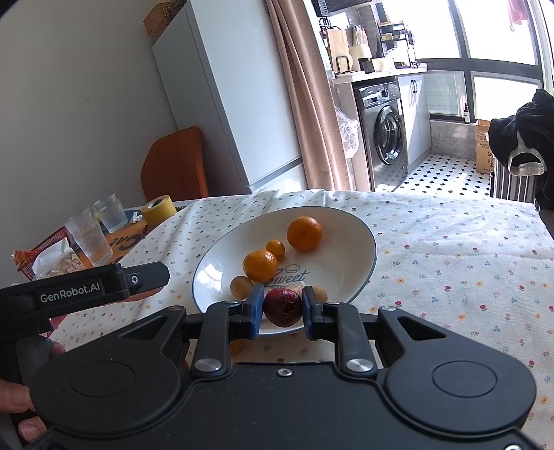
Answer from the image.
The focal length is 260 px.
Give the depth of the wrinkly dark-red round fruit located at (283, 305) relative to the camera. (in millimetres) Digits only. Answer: 118
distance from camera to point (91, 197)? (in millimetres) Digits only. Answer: 1043
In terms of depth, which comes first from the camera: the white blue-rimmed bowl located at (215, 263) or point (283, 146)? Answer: white blue-rimmed bowl located at (215, 263)
